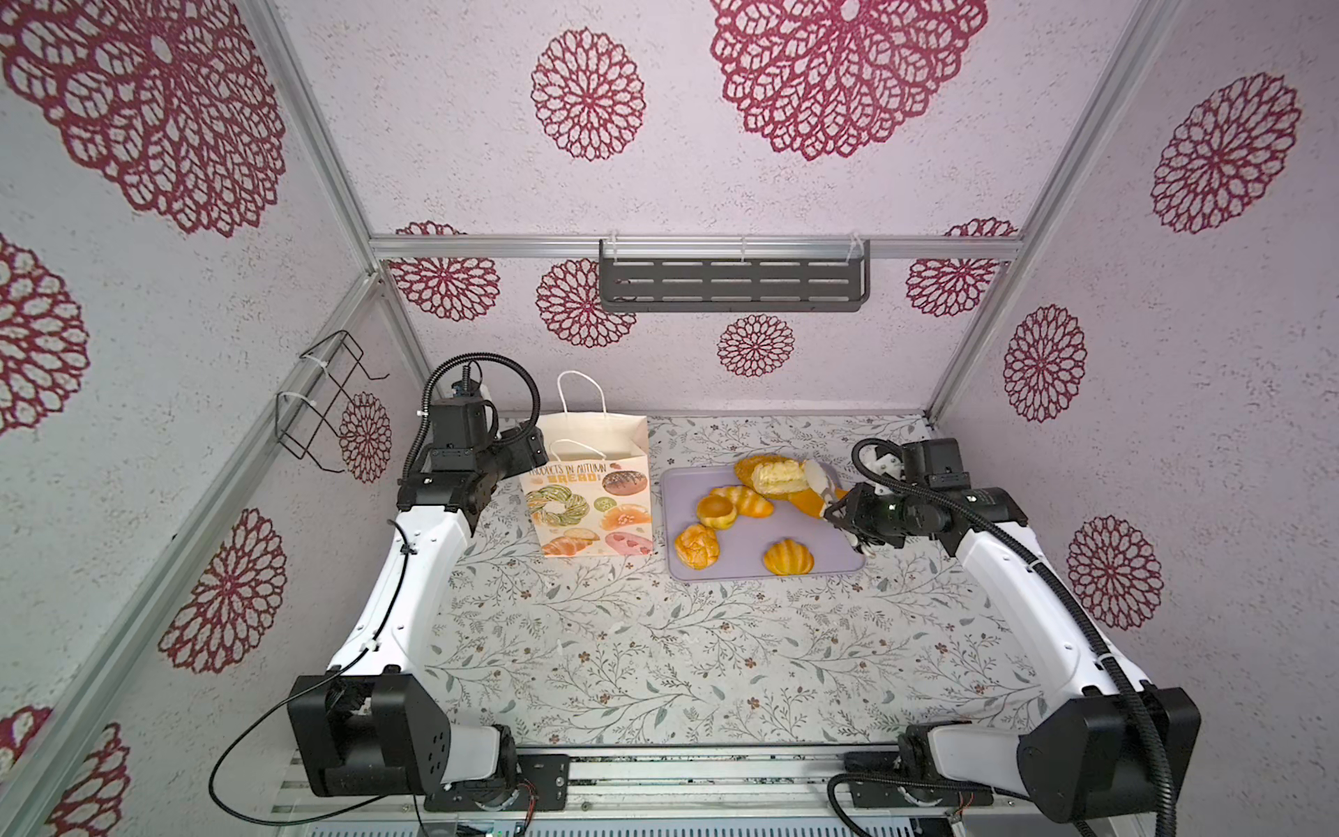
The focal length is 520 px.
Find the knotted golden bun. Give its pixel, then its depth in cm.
(697, 546), 96.6 cm
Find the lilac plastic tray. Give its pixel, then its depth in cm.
(741, 554), 99.5 cm
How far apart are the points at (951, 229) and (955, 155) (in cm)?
13.2
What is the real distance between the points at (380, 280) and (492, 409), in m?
0.52
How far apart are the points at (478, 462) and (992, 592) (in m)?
0.59
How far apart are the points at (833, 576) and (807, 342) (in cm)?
50.9
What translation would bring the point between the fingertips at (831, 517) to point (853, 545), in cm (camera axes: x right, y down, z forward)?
0.7, 3.2, -8.0
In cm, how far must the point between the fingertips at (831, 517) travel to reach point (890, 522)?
13.9
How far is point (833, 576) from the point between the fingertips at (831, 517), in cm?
20.1
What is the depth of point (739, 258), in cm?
94.9
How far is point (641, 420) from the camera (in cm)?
86.6
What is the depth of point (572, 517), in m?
0.90
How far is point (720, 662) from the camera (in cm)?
87.3
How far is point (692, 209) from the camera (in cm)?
91.2
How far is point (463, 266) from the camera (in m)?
0.99
